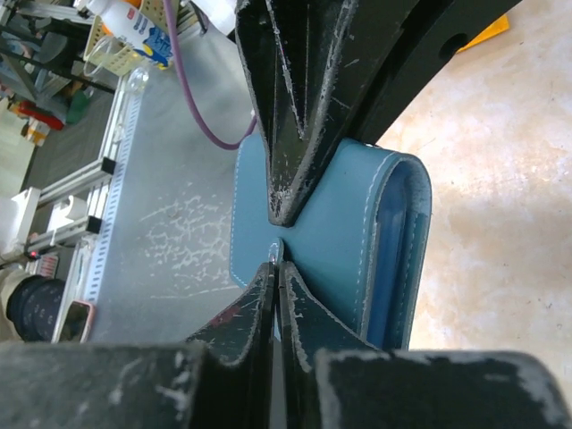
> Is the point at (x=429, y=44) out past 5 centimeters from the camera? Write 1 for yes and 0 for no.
1
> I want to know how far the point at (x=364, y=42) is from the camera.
10.1 centimeters
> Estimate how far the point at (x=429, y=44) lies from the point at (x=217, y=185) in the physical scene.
44.2 centimeters
